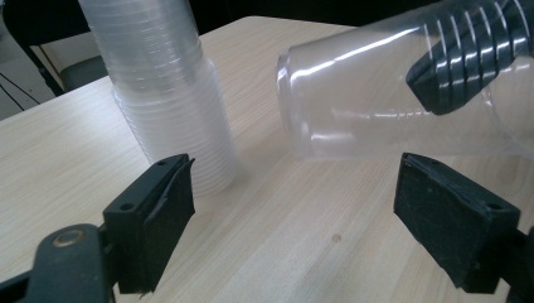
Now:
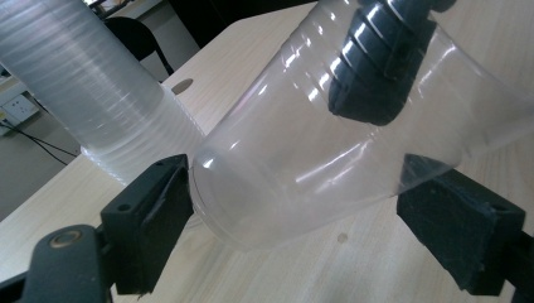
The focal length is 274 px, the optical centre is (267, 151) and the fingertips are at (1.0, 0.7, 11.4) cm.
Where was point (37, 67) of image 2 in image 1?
[114, 4]
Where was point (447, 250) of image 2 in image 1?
[443, 249]
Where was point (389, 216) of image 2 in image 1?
[383, 222]
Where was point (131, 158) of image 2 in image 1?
[160, 118]
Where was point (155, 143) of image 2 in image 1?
[186, 111]
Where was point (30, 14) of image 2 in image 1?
out of view
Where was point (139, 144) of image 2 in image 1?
[172, 107]
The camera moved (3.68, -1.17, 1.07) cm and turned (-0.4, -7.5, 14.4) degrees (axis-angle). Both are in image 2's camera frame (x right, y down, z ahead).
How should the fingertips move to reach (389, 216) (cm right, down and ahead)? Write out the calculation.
In image 1: (383, 222)
Lens distortion: small
Without the rotation = (383, 222) rotated by (0.4, 7.5, -14.4) degrees = (443, 187)
Disparity in x = 443 - 389 = 54 px
Pixels from centre = 443 - 267 = 176 px
Depth = (focal length × move right - pixels from centre × move ahead) / disparity = (274 × 3.68 - 176 × 1.07) / 54 = (1008.32 - 188.32) / 54 = 820 / 54 = 15.2 cm
Right of the camera = (x - centre x) × depth / focal length = (389 - 267) × 15.2 / 274 = 6.8 cm
Down from the camera = (y - centre y) × depth / focal length = (216 - 151) × 15.2 / 274 = 3.6 cm
From the fingertips = (right, down, depth) - fingertips = (6.8, 3.6, 15.2) - (1.0, 0.7, 11.4) = (5.8, 2.9, 3.8) cm
Between the fingers? no
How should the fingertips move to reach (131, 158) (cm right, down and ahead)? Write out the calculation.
In image 1: (160, 118)
Lens distortion: small
Without the rotation = (160, 118) rotated by (0.4, 7.5, -14.4) degrees = (194, 140)
Disparity in x = 194 - 131 = 63 px
Pixels from centre = 194 - 267 = -73 px
Depth = (focal length × move right - pixels from centre × move ahead) / disparity = (274 × 3.68 - (-73) × 1.07) / 63 = (1008.32 - (-78.11)) / 63 = 1086.43 / 63 = 17.2 cm
Right of the camera = (x - centre x) × depth / focal length = (131 - 267) × 17.2 / 274 = -8.5 cm
Down from the camera = (y - centre y) × depth / focal length = (158 - 151) × 17.2 / 274 = 0.4 cm
From the fingertips = (right, down, depth) - fingertips = (-8.5, 0.4, 17.2) - (1.0, 0.7, 11.4) = (-9.5, -0.3, 5.8) cm
Between the fingers? no
